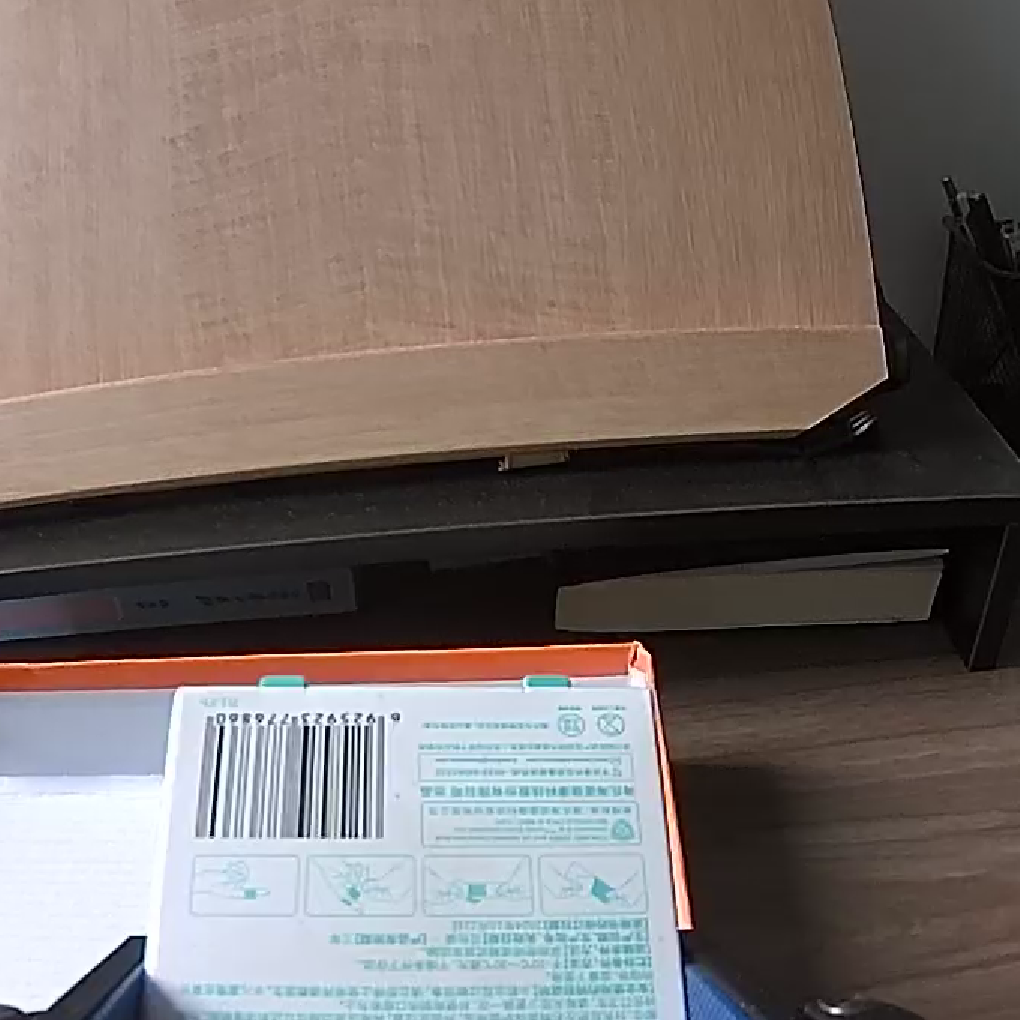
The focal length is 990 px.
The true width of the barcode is 0.7 inches.
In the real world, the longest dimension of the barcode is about 0.9 inches.
